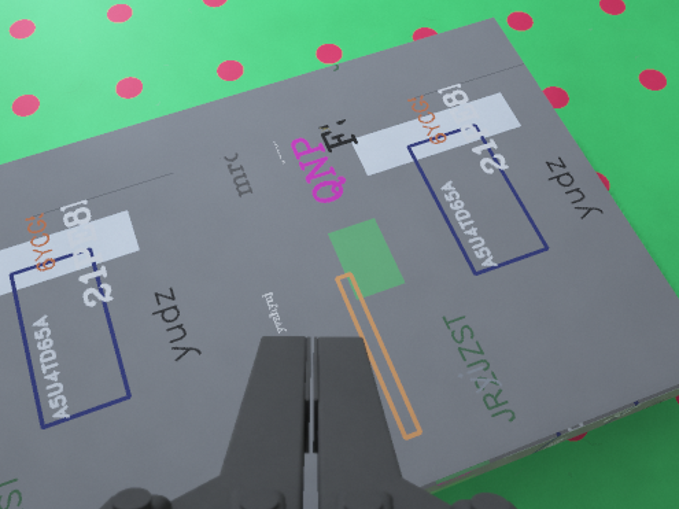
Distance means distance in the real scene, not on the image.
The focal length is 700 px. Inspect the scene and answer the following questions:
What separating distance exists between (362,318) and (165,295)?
2.55 inches

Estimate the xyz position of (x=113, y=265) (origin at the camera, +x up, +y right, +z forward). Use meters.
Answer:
(-0.004, -0.076, 0.230)

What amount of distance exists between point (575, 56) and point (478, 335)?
0.511ft

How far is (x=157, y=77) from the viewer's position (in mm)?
303

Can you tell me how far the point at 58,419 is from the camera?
20.7 centimetres

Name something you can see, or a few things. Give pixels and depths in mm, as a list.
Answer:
- book (288, 232): 238 mm

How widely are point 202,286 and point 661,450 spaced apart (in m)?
0.162

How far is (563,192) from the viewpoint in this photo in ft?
0.815

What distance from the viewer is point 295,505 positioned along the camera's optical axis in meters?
0.087

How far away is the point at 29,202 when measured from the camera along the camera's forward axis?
0.240m

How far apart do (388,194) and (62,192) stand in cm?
11.5

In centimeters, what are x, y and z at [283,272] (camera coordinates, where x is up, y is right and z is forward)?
(-0.6, -1.9, 23.1)

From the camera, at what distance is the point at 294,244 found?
0.236 metres

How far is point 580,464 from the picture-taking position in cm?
23.5

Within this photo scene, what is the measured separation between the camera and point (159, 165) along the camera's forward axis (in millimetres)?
249
